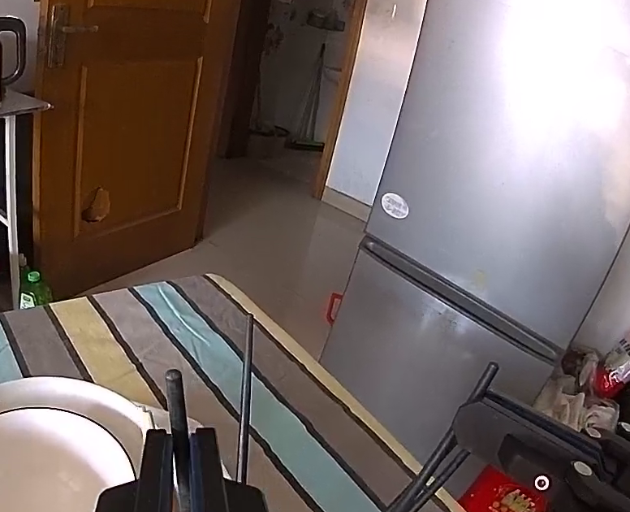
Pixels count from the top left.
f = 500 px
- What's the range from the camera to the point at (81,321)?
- 46.4 cm
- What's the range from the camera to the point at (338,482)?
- 39.0 cm
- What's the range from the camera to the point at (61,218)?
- 142.7 cm
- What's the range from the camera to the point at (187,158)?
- 184.2 cm
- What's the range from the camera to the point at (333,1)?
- 349.1 cm
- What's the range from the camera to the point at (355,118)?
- 286.5 cm
